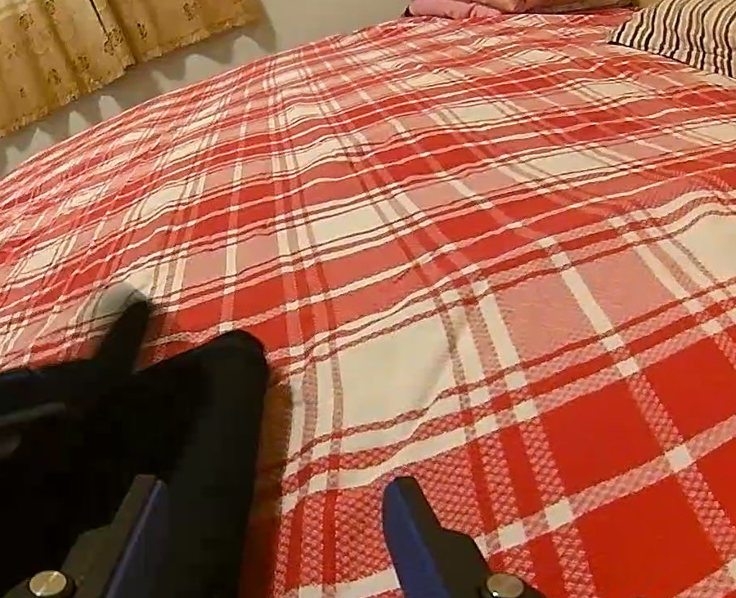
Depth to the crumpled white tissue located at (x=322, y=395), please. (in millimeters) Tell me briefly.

The camera can't see the crumpled white tissue from here.

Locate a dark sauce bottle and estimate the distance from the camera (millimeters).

I can't see the dark sauce bottle here.

